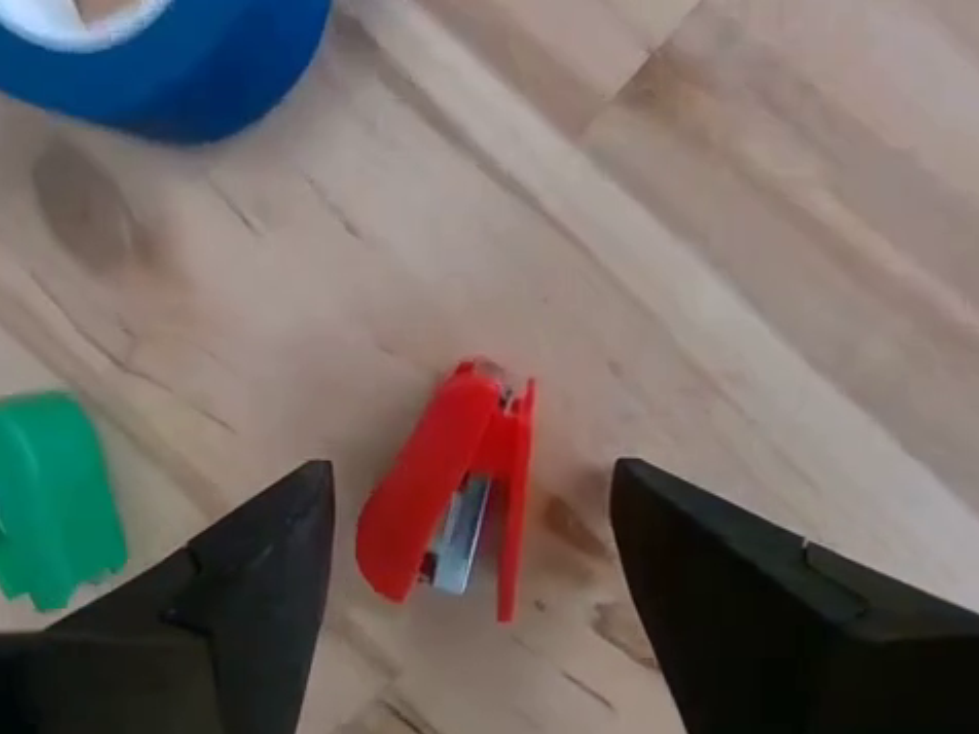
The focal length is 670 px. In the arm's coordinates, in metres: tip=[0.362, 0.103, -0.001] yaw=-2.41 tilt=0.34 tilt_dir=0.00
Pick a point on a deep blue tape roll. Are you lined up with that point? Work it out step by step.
Deep blue tape roll: at (161, 50)
Spot straight below the gripper: (484, 484)
Gap right in the image ≈ -0.043 m
Gap up in the image ≈ 0.066 m
Image right, in the arm's axes = (cos(yaw), sin(yaw)) = (cos(-2.41), sin(-2.41)) = (-0.744, -0.668)
Image up, in the arm's axes = (-sin(yaw), cos(yaw)) = (0.668, -0.744)
Move = gap right · image right + gap up · image up = -0.043 · (-0.744, -0.668) + 0.066 · (0.668, -0.744) = (0.076, -0.020) m
Target = tip + move = (0.362, 0.103) + (0.076, -0.020) = (0.438, 0.083) m
Length of the move = √(0.076² + (-0.020)²) = 0.079 m
Lined up (within 0.02 m)? 0.079 ≥ 0.02, so no
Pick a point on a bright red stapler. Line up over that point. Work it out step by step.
Bright red stapler: at (449, 490)
Spot straight below the gripper: (484, 484)
Gap right in the image ≈ -0.005 m
Gap up in the image ≈ 0.000 m
Image right, in the arm's axes = (cos(yaw), sin(yaw)) = (cos(-2.41), sin(-2.41)) = (-0.744, -0.668)
Image up, in the arm's axes = (-sin(yaw), cos(yaw)) = (0.668, -0.744)
Move = gap right · image right + gap up · image up = -0.005 · (-0.744, -0.668) + 0.000 · (0.668, -0.744) = (0.004, 0.003) m
Target = tip + move = (0.362, 0.103) + (0.004, 0.003) = (0.366, 0.106) m
Length of the move = √(0.004² + 0.003²) = 0.005 m
Lined up already (within 0.02 m)? 0.005 < 0.02, so yes
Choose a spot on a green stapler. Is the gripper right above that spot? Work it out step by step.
Green stapler: at (27, 494)
Spot straight below the gripper: (484, 484)
Gap right in the image ≈ -0.078 m
Gap up in the image ≈ -0.003 m
Image right, in the arm's axes = (cos(yaw), sin(yaw)) = (cos(-2.41), sin(-2.41)) = (-0.744, -0.668)
Image up, in the arm's axes = (-sin(yaw), cos(yaw)) = (0.668, -0.744)
Move = gap right · image right + gap up · image up = -0.078 · (-0.744, -0.668) + (-0.003) · (0.668, -0.744) = (0.056, 0.054) m
Target = tip + move = (0.362, 0.103) + (0.056, 0.054) = (0.418, 0.157) m
Length of the move = √(0.056² + 0.054²) = 0.078 m
Lined up (within 0.02 m)? 0.078 ≥ 0.02, so no
